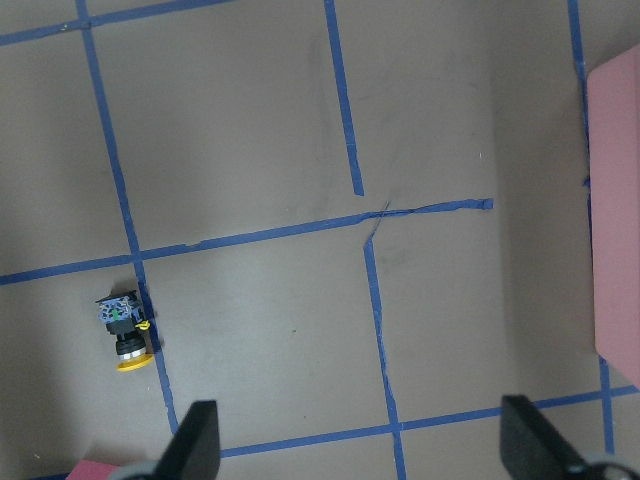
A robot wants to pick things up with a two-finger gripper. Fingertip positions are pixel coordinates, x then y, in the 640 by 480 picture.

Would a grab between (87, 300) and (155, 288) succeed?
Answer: Yes

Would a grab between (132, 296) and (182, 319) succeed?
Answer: No

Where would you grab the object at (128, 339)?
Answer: [[93, 327], [173, 323]]

